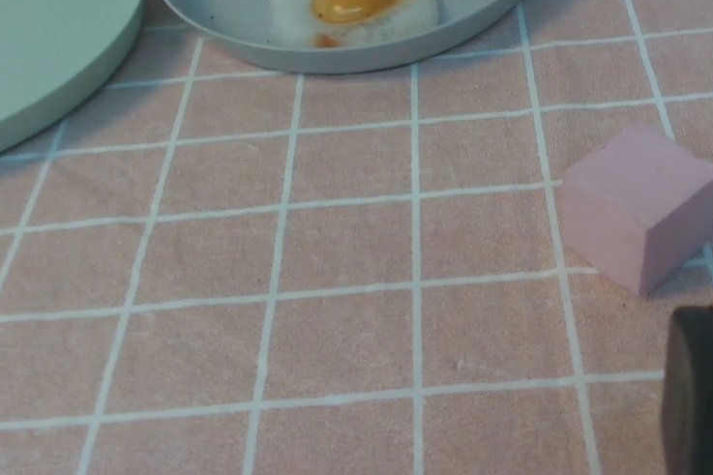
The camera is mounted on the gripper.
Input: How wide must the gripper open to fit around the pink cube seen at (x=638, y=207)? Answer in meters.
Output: 0.05 meters
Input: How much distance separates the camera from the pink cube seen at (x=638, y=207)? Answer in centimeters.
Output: 25 centimeters
